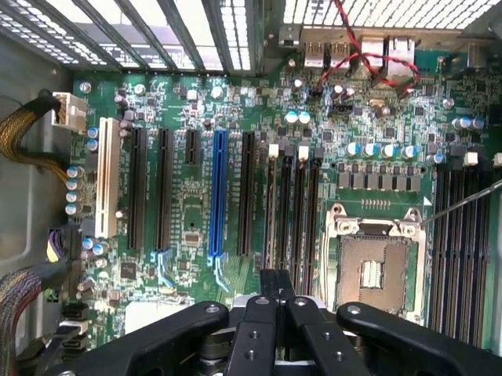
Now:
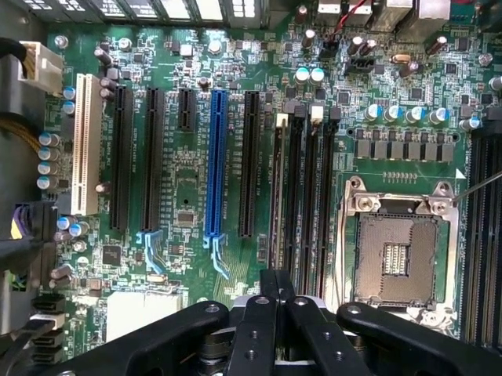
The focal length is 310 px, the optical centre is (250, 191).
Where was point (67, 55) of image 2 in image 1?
[90, 98]
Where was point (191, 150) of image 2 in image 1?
[197, 181]
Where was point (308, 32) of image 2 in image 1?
[296, 82]
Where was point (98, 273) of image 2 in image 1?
[117, 286]
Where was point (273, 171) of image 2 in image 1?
[267, 199]
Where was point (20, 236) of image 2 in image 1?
[56, 258]
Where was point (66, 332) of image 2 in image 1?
[89, 336]
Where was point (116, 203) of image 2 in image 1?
[133, 226]
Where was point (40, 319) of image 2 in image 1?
[68, 326]
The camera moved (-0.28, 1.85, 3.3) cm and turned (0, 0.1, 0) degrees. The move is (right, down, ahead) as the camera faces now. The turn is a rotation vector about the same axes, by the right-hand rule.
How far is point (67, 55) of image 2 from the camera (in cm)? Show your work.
In image 1: (90, 98)
Lens distortion: small
Corrected for the turn = (90, 98) rotated by (0, -0.1, 0) degrees = (89, 98)
Parallax in y = 98 - 55 = 43 px
Pixels from centre = 98 - 191 = -93 px
Depth = (focal length * move down - pixels from centre * move ahead) / parallax = (310 * 1.85 - (-93) * 3.3) / 43 = (573.5 - (-306.9)) / 43 = 880.4 / 43 = 20.5 cm
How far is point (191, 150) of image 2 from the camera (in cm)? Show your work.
In image 1: (197, 181)
Lens distortion: small
Corrected for the turn = (197, 181) rotated by (0, -0.1, 0) degrees = (196, 181)
Parallax in y = 181 - 150 = 31 px
Pixels from centre = 181 - 191 = -10 px
Depth = (focal length * move down - pixels from centre * move ahead) / parallax = (310 * 1.85 - (-10) * 3.3) / 31 = (573.5 - (-33)) / 31 = 606.5 / 31 = 19.6 cm
